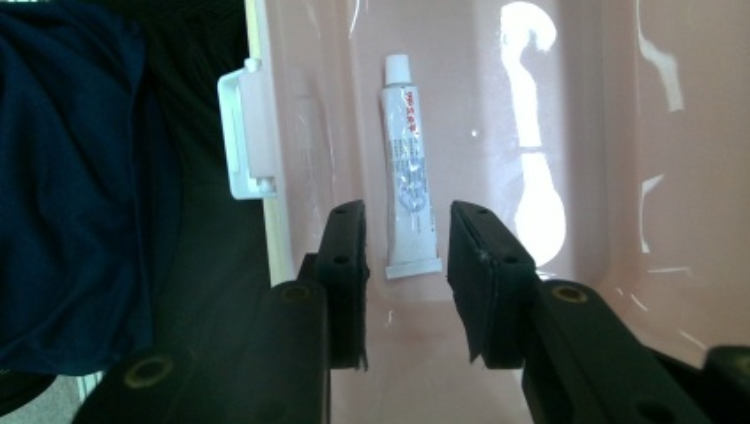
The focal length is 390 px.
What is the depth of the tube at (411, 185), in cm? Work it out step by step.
Physical size ≈ 12.4 cm
Edges: (409, 69), (414, 274)
Apparent size = sqrt((414 - 409)^2 + (274 - 69)^2) = 205 px
Depth = focal length * physical size / apparent size = 390 * 12.4 / 205 = 23.6 cm
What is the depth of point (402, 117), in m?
0.223
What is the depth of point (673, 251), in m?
0.220
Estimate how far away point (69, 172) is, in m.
0.283
